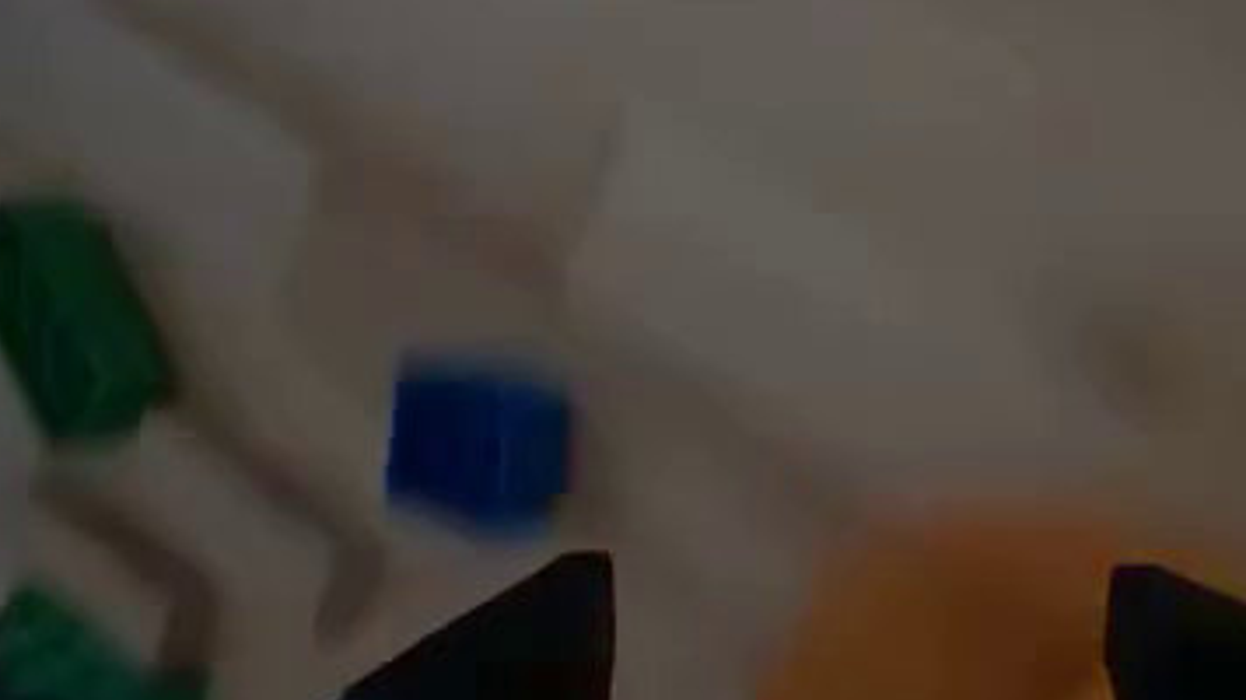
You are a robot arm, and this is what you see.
**Question:** Jaw opening for the small blue brick seen at <481, 418>?
1: 3.1 inches
2: 1.5 inches
**Answer:** 2

**Question:** How far is the small blue brick seen at <481, 418> from me, looking through this camera?
1: 14.3 inches
2: 9.4 inches
**Answer:** 2

